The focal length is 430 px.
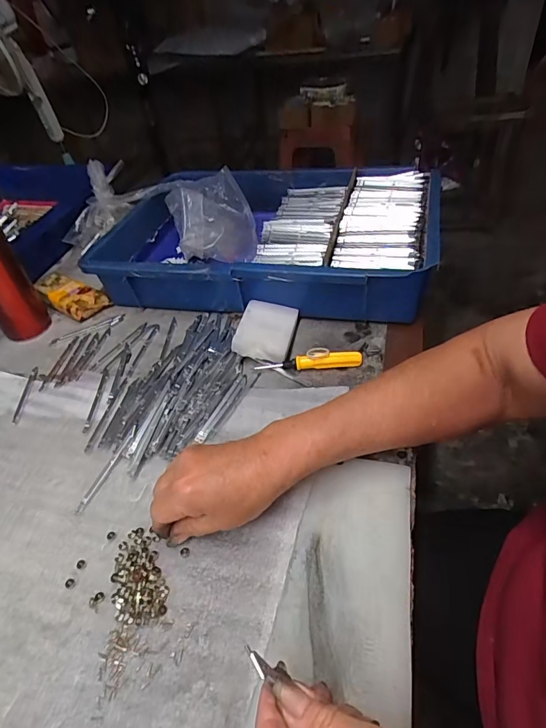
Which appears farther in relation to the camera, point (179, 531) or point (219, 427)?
point (219, 427)

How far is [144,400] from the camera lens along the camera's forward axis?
0.45 metres

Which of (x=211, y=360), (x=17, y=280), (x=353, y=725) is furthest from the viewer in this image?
(x=17, y=280)

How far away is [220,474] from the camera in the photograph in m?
0.30

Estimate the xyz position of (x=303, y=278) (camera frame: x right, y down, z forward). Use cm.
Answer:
(3.2, -9.0, 45.7)

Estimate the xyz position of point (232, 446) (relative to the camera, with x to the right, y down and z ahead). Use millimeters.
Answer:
(-30, 61, 317)

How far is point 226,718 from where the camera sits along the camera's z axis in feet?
0.83

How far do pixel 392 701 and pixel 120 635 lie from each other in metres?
0.18

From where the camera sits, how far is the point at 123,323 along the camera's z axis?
21.85 inches

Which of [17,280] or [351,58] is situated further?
[351,58]

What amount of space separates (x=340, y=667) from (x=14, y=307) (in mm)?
513

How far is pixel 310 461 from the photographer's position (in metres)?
0.31

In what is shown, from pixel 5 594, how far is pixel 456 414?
365 millimetres

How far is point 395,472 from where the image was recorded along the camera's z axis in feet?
1.16

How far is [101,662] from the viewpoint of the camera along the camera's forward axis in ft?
0.94

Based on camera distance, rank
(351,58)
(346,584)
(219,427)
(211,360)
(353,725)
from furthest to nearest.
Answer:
(351,58) > (211,360) > (219,427) > (346,584) > (353,725)

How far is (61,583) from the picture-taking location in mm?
326

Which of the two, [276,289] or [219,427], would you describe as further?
[276,289]

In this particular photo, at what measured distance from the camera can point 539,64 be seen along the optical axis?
206.0 centimetres

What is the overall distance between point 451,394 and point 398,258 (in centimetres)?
20.3

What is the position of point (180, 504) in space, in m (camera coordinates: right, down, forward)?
(-0.063, 0.096, 0.293)

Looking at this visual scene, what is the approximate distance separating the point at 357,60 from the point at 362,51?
3.0 centimetres

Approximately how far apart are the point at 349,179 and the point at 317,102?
1.06m
